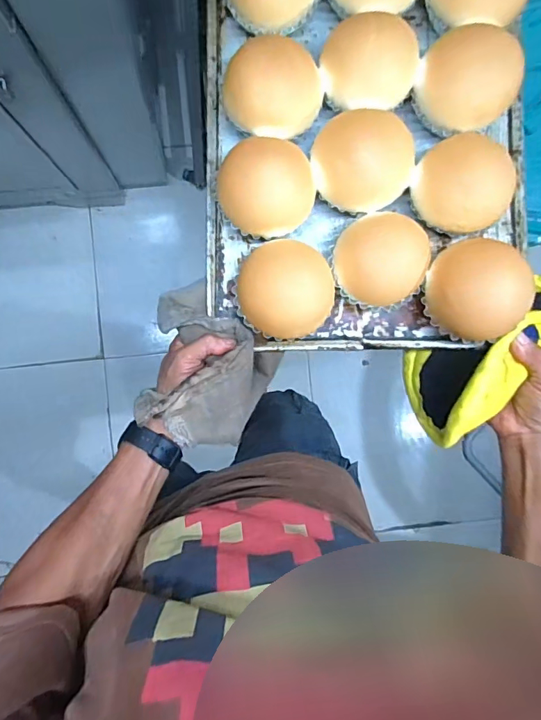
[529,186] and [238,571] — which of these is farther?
[529,186]

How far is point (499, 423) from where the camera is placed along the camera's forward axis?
0.503 metres

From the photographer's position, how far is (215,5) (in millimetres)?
466

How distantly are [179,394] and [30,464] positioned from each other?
1.046m

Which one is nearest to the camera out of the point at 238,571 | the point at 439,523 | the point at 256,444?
the point at 238,571

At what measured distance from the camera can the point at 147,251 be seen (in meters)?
1.243

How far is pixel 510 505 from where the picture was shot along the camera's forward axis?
1.548 feet

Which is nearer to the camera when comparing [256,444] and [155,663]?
[155,663]

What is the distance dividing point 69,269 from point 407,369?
3.339 ft

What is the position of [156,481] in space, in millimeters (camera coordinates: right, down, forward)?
(-111, 116, 426)

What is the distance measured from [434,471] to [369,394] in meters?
0.285

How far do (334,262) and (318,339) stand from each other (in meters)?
0.081

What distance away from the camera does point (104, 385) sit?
1.244 metres

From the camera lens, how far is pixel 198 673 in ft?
0.730

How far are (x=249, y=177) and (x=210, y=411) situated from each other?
8.87 inches

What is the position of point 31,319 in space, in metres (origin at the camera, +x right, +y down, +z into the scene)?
(-0.682, -0.115, 1.215)

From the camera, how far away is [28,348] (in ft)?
4.001

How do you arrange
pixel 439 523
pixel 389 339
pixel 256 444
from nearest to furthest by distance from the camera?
1. pixel 389 339
2. pixel 256 444
3. pixel 439 523

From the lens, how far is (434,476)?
1353 mm

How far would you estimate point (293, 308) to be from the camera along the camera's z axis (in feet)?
1.430

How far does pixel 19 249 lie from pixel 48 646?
118.0cm

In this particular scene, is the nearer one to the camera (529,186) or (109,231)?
(529,186)

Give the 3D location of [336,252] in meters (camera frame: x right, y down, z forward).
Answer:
(0.064, -0.107, 0.447)
